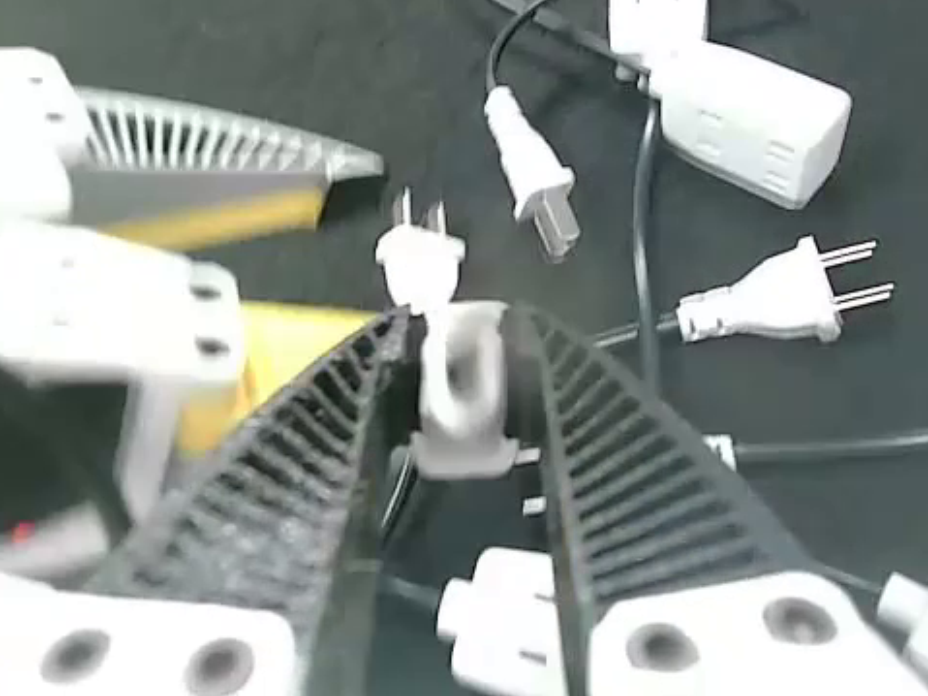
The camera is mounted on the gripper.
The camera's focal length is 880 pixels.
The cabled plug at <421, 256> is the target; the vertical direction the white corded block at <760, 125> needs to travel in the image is down.
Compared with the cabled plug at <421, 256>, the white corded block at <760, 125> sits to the right in the photo.
